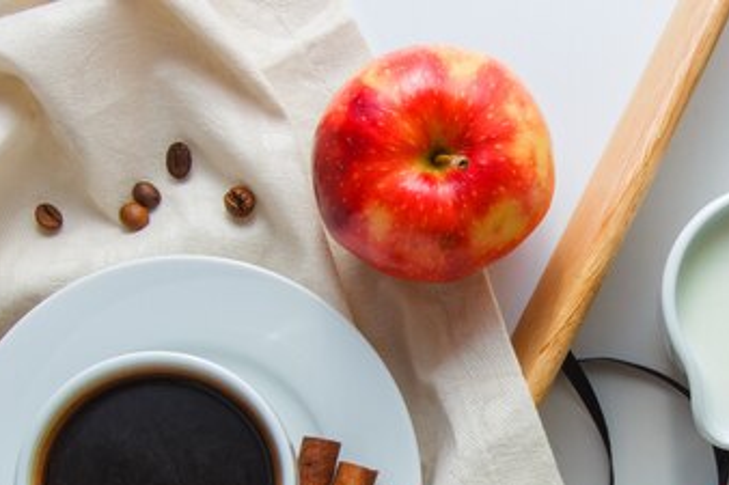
is the red apple at pixel (432, 162) over 4 cm wide
(Y/N) Answer: Y
What's the distance between the white saucer at pixel (223, 335) and the red apple at pixel (432, 162)? Answer: about 8.8 cm
Tell me the distance from the viewpoint to the white saucer at pixel (223, 335). Answer: about 61.4 cm
I'd like the distance from the camera to the red apple at pixel (432, 162). Answer: about 59.9 cm
